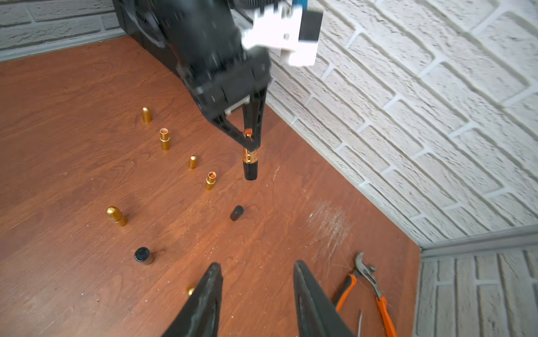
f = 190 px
Does the black cap near (238, 211) appear on the right-hand side relative to the gripper? Reply YES or NO.
=> NO
Does the gold tube near (115, 214) appear on the right-hand side relative to the gripper? Reply YES or NO.
=> NO
